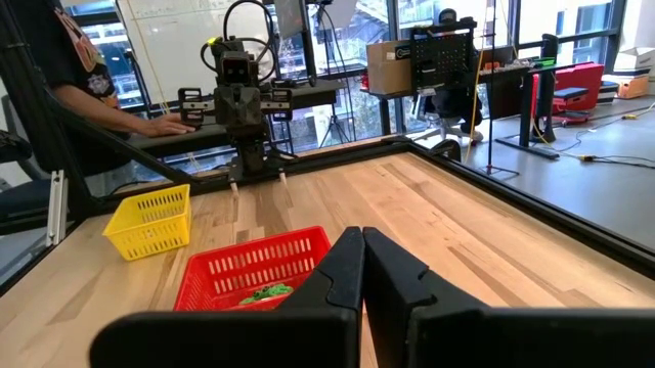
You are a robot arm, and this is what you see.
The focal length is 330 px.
1. The spot at pixel (590, 28) is how far from the camera? Measure in inches.
165.4 inches
2. The spot at pixel (219, 99) is how far from the camera? Measure in inches.
20.8 inches
3. The spot at pixel (38, 282) is how far from the camera? Measure in inches.
18.3 inches
